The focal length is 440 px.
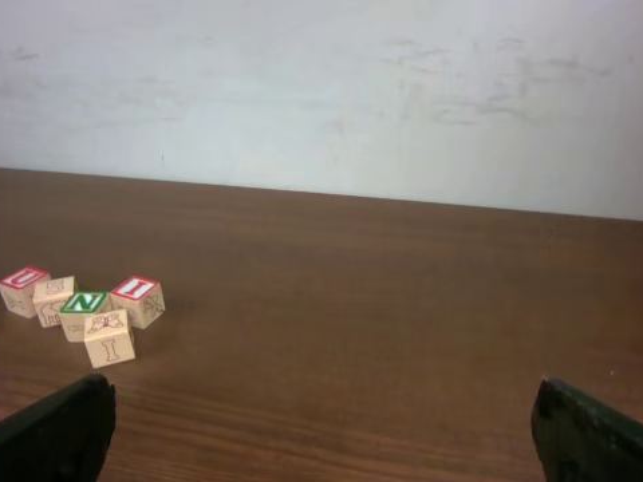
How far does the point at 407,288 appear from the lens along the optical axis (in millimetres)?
434

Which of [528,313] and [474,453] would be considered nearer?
[474,453]

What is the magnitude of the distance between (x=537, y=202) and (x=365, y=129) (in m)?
0.26

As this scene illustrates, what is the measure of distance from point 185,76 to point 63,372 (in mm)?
420

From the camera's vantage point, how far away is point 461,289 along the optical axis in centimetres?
43.4

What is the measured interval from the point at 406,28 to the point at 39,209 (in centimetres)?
52.7

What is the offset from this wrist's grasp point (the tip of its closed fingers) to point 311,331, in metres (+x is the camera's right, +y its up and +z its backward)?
(-0.008, -0.043, -0.281)

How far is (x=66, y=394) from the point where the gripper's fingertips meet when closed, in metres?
0.05

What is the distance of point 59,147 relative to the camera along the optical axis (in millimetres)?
680

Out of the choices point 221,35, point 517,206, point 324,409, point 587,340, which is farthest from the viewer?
point 517,206

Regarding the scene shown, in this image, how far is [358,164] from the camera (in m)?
0.61

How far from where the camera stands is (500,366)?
0.34m

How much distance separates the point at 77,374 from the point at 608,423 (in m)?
0.35

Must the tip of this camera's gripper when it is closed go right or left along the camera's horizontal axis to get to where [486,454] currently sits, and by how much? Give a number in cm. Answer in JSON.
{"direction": "right", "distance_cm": 10.5}

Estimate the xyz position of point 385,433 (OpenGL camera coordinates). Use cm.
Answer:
(4.2, -12.8, -28.8)

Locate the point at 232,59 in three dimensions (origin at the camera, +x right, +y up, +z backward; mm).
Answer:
(-117, 240, -572)

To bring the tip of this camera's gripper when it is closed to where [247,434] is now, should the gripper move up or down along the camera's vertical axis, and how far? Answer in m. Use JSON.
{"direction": "down", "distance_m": 0.092}

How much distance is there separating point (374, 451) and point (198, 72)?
0.52 meters

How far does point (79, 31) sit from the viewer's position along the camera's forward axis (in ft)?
1.93

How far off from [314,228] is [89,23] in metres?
0.41

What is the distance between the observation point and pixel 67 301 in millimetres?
352

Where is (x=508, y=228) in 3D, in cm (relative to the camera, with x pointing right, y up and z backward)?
(24.1, 1.6, -55.7)

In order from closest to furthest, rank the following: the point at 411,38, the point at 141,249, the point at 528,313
the point at 528,313, the point at 141,249, the point at 411,38

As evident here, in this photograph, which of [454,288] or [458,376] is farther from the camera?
[454,288]

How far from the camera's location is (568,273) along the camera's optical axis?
0.46 meters

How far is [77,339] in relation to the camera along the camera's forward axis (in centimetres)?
35.5

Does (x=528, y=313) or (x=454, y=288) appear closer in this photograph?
(x=528, y=313)
